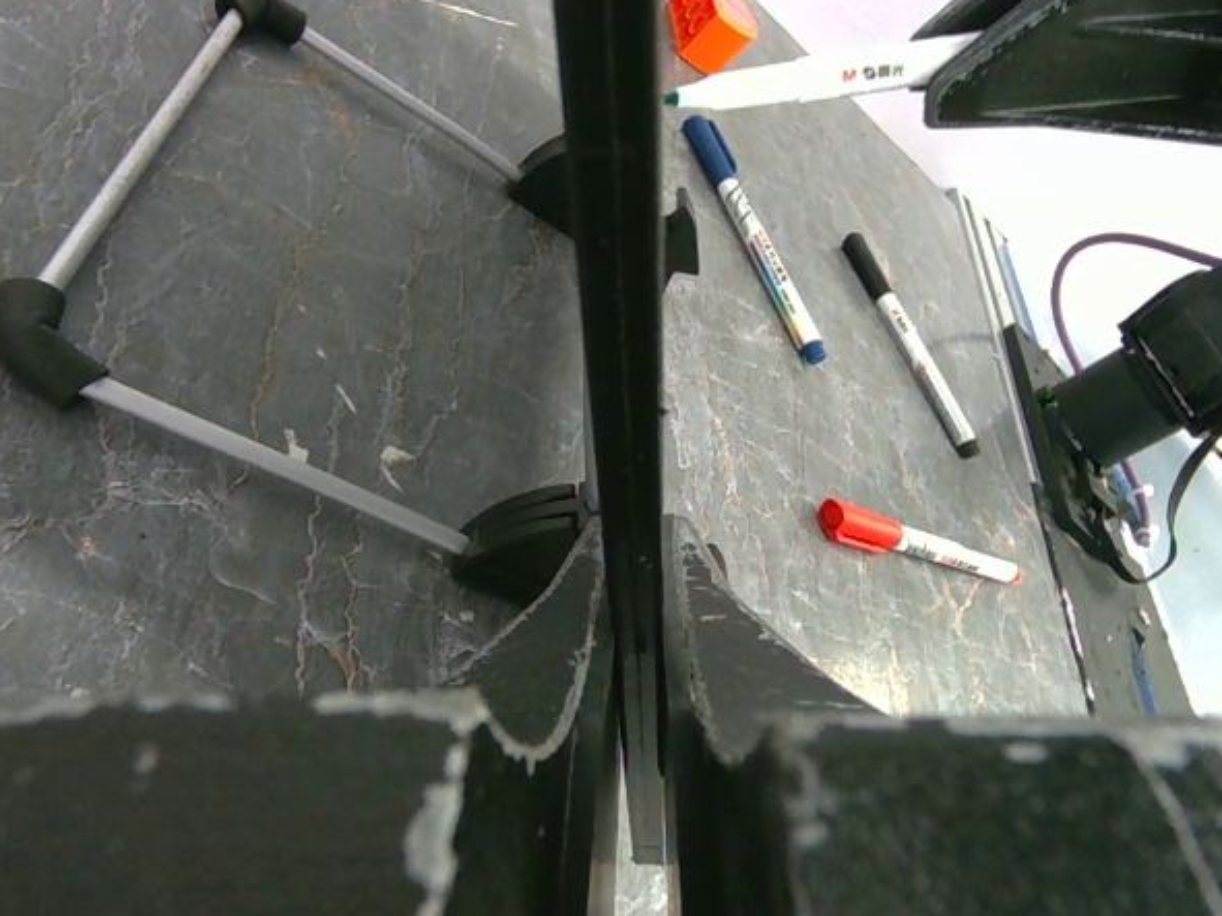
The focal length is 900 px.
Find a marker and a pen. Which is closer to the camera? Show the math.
Marker: pixel (857, 249), depth ≈ 50.2 cm
Pen: pixel (857, 528), depth ≈ 33.0 cm
Compare the depths: 33.0 < 50.2
Closer: pen
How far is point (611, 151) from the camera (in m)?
0.058
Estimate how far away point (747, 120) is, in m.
0.515
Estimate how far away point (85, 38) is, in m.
0.215
